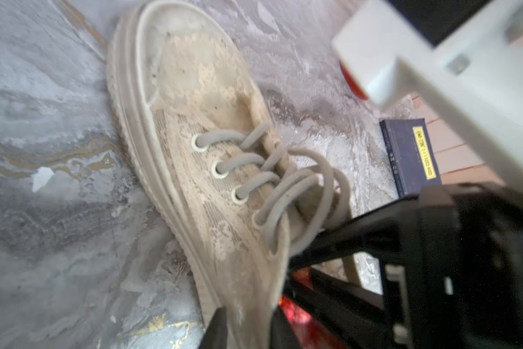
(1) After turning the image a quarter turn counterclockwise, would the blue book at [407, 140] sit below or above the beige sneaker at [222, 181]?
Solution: Above.
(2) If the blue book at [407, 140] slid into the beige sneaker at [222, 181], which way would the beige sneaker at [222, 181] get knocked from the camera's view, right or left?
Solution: Left.
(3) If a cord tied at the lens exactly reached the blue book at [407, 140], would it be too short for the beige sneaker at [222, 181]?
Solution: No.
